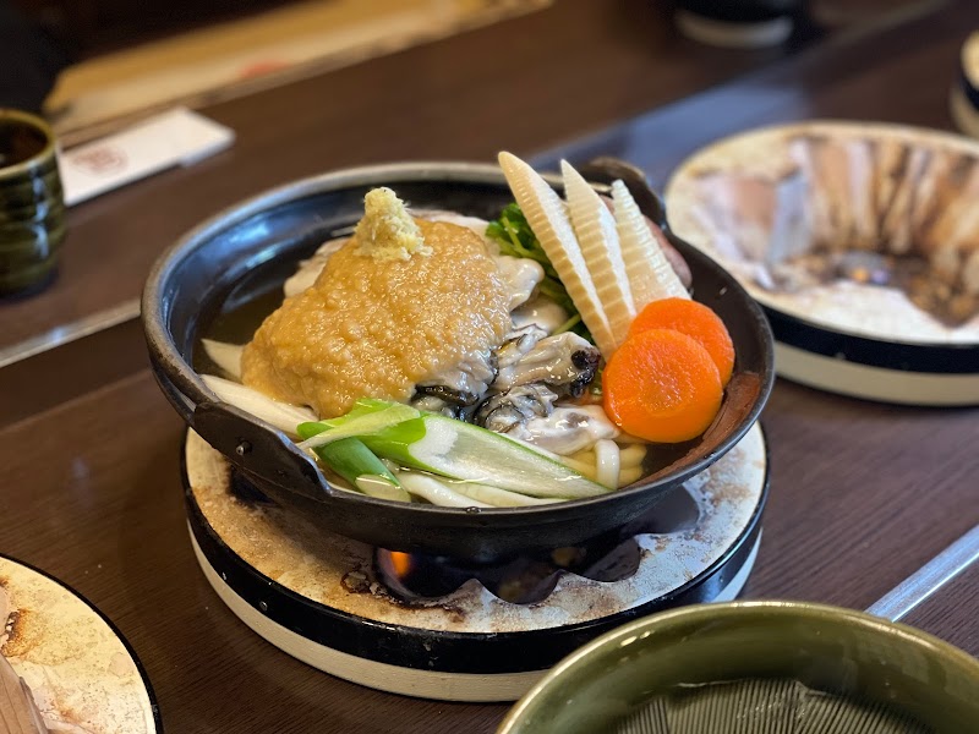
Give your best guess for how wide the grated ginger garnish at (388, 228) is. About 2.5 centimetres
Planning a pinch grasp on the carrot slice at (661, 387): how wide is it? About 4.0 centimetres
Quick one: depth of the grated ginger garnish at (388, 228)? About 51.0 centimetres
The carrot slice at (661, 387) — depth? About 50.2 centimetres
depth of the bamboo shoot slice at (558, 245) About 52.5 centimetres
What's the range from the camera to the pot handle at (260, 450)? About 44.7 centimetres
